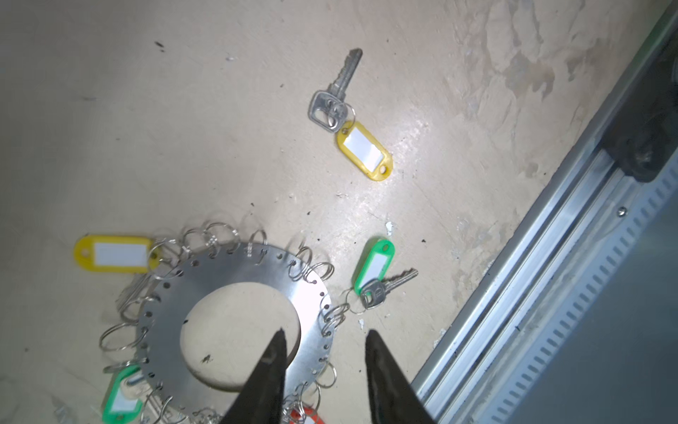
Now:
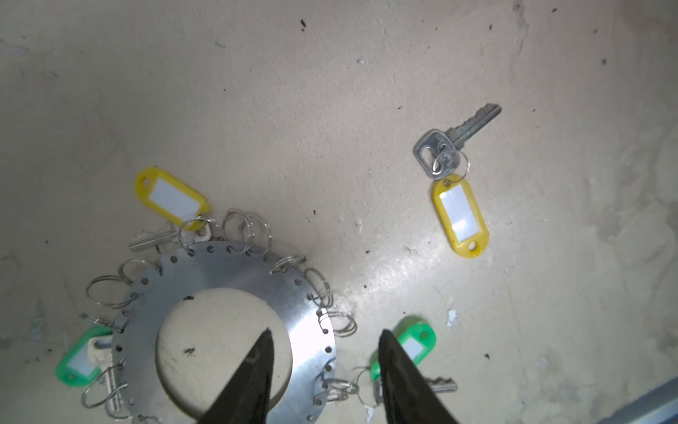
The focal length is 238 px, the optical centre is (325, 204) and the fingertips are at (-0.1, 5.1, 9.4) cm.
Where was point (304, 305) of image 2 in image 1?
[291, 270]
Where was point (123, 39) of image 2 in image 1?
out of view
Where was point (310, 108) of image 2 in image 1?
[206, 119]
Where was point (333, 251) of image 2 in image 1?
[281, 226]
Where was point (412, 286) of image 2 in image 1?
[353, 221]
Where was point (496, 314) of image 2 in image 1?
[418, 209]
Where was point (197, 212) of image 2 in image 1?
[147, 253]
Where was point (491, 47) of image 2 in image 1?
[333, 0]
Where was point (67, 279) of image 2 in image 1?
[67, 366]
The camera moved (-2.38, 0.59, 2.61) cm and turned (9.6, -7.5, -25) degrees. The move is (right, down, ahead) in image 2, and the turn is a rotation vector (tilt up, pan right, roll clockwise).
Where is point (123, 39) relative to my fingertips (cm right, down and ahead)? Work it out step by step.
In image 1: out of view, so can't triangulate
Estimated depth: about 13.6 cm
Right of the camera: about -11.5 cm
Down from the camera: about -8.8 cm
Offset = (right, down, depth) - fingertips = (-11.5, -8.8, 13.6) - (-0.1, 5.1, 9.4) = (-11.4, -13.9, 4.2) cm
Is that point where the fingertips would close? no
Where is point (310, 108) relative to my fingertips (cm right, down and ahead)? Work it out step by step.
In image 1: (206, 119)
Lens distortion: small, but non-square pixels can throw off triangulation
Estimated depth: about 13.8 cm
Right of the camera: about -0.8 cm
Down from the camera: about -5.2 cm
Offset = (right, down, depth) - fingertips = (-0.8, -5.2, 13.8) - (-0.1, 5.1, 9.4) = (-0.7, -10.3, 4.4) cm
Is that point where the fingertips would close? no
